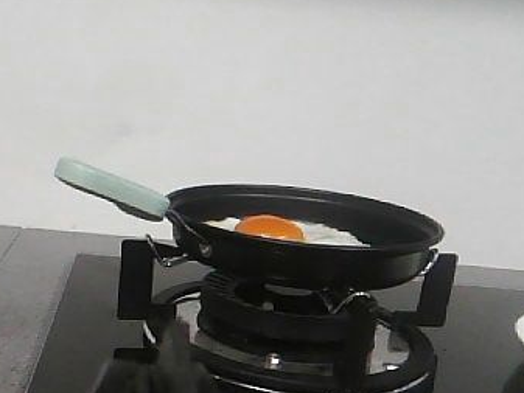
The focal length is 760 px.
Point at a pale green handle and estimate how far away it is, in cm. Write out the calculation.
Position in the image: (109, 184)
Endpoints: (55, 167), (167, 212)
Apparent size = √((167 − 55)² + (212 − 167)²) = 121 px
Real size ≈ 6.4 cm
Distance from the camera = focal length × real size / apparent size = 760 × 6.4 / 121 = 40.2 cm
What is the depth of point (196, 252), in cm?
42.1
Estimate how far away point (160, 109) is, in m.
0.721
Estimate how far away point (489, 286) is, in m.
0.691
